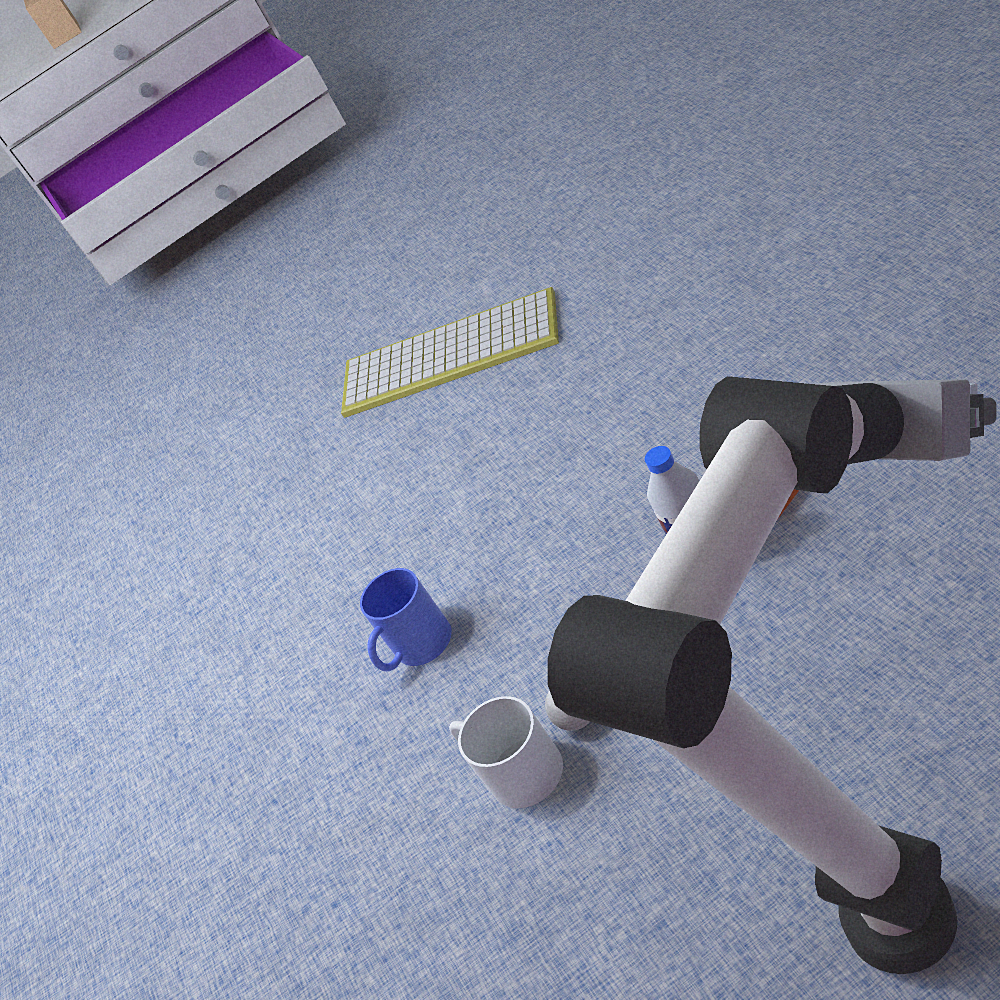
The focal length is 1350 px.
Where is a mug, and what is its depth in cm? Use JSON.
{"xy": [499, 741], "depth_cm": 151.6}
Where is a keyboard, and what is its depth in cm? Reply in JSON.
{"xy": [450, 352], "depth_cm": 207.0}
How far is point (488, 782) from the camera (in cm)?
144.7
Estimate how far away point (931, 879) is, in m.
1.143
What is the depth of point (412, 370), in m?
2.079
